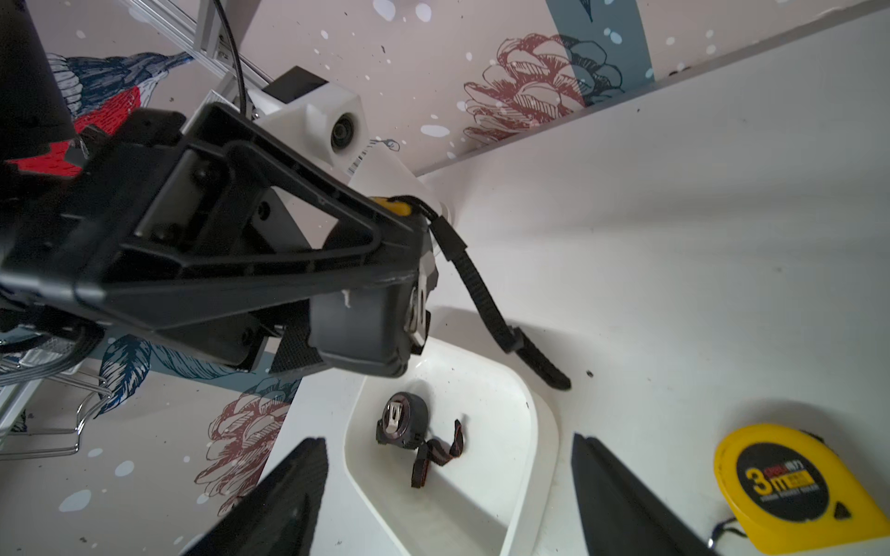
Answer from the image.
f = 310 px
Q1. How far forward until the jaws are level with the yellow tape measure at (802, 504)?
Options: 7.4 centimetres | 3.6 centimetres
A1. 3.6 centimetres

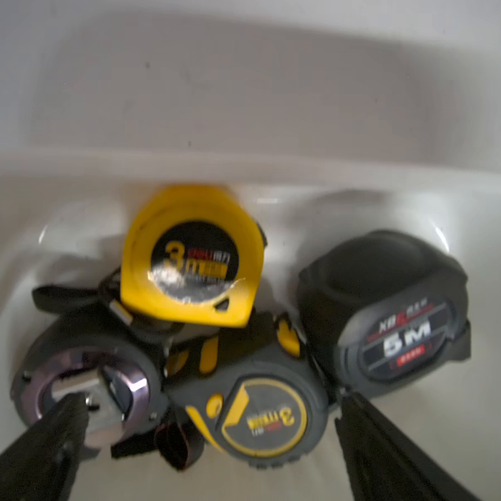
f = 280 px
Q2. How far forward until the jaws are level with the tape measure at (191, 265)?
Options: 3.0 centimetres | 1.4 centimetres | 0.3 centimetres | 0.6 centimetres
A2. 3.0 centimetres

